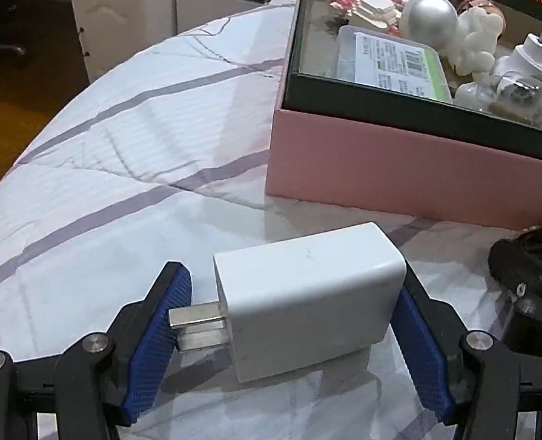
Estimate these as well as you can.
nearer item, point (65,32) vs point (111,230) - point (111,230)
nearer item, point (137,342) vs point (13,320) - point (137,342)
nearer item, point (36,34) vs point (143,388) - point (143,388)
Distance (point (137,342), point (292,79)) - 9.0 cm
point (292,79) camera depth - 11.4 cm
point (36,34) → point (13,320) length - 197.1 cm
